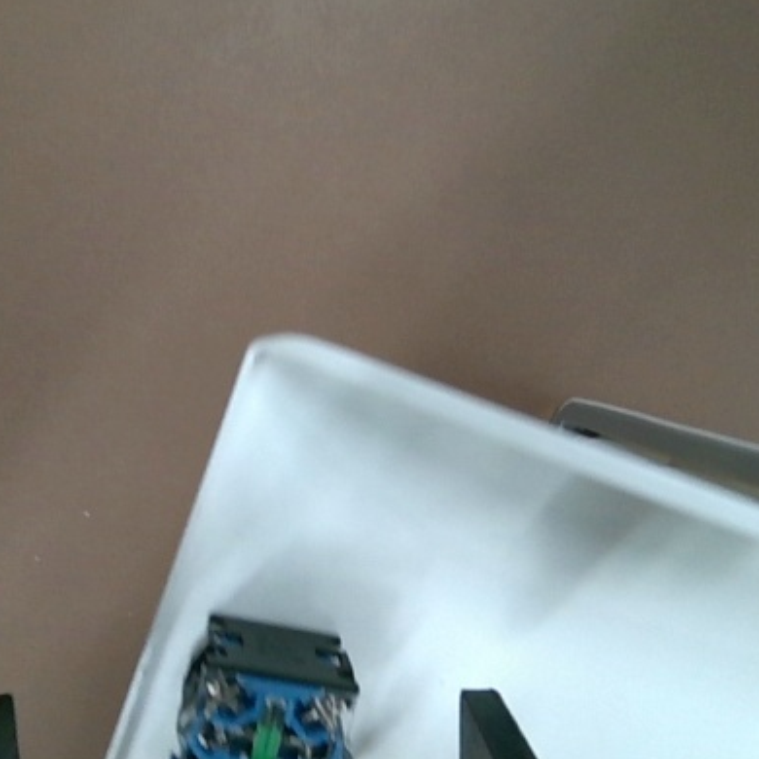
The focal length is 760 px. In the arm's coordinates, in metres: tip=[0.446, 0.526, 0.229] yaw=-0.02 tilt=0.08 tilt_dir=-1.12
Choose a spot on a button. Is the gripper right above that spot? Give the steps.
Button: pixel (261, 740)
Where the gripper would land: (239, 705)
Offset right in the image ≈ 0.005 m
Offset up in the image ≈ -0.004 m
Image right, in the arm's axes = (cos(yaw), sin(yaw)) = (cos(-0.02), sin(-0.02)) = (1.000, -0.020)
Image up, in the arm's axes = (-sin(yaw), cos(yaw)) = (0.020, 1.000)
Move = offset right · image right + offset up · image up = 0.005 · (1.000, -0.020) + (-0.004) · (0.020, 1.000) = (0.005, -0.004) m
Goal = tip + move = (0.446, 0.526) + (0.005, -0.004) = (0.451, 0.522) m
Distance to move = √(0.005² + (-0.004)²) = 0.006 m
Lined up (within 0.02 m)? 0.006 < 0.02, so yes
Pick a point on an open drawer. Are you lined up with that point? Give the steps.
Open drawer: pixel (536, 602)
Where the gripper would land: (239, 705)
Offset right in the image ≈ 0.073 m
Offset up in the image ≈ 0.012 m
Image right, in the arm's axes = (cos(yaw), sin(yaw)) = (cos(-0.02), sin(-0.02)) = (1.000, -0.020)
Image up, in the arm's axes = (-sin(yaw), cos(yaw)) = (0.020, 1.000)
Move = offset right · image right + offset up · image up = 0.073 · (1.000, -0.020) + 0.012 · (0.020, 1.000) = (0.073, 0.011) m
Goal = tip + move = (0.446, 0.526) + (0.073, 0.011) = (0.519, 0.537) m
Distance to move = √(0.073² + 0.011²) = 0.074 m
Lined up (within 0.02 m)? 0.074 ≥ 0.02, so no
